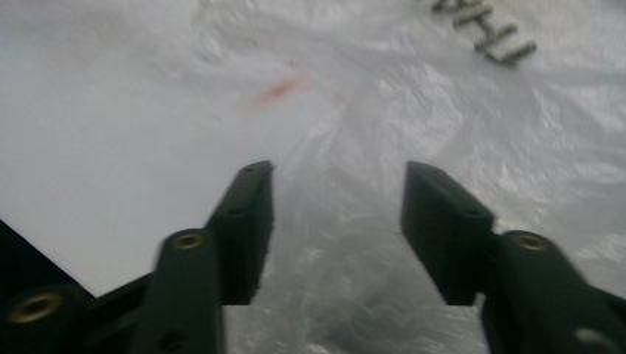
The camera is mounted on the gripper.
<question>farther from camera: point (x=544, y=33) or the bag at (x=340, y=244)?</question>
<answer>point (x=544, y=33)</answer>
<question>In three-dimensional space, how far apart are point (x=456, y=337) and the bag at (x=340, y=244)? No need to be exact.</question>
<answer>~2 inches</answer>
<question>What's the spatial distance between point (x=536, y=137) and point (x=43, y=124)? No need to be exact.</question>
<answer>~10 inches</answer>
<question>Along the camera's optical axis, how much farther is point (x=250, y=25) than point (x=129, y=316)? No need to be exact.</question>
<answer>~6 inches</answer>
